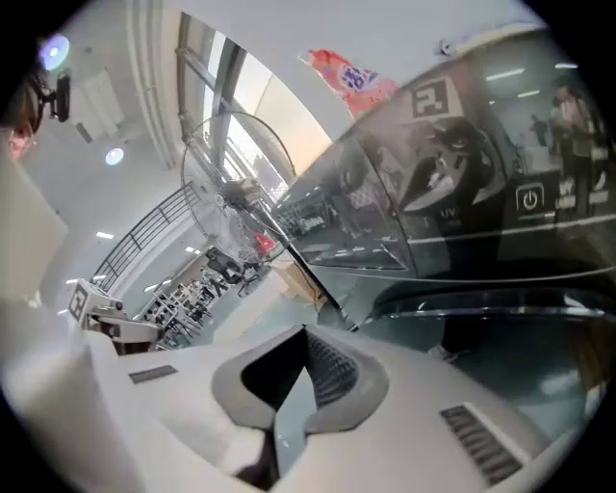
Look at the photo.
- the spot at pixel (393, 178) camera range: 8 centimeters
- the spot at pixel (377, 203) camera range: 10 centimeters
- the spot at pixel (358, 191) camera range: 10 centimeters
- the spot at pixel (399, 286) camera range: 14 centimeters
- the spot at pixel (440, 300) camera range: 11 centimeters
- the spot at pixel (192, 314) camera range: 316 centimeters
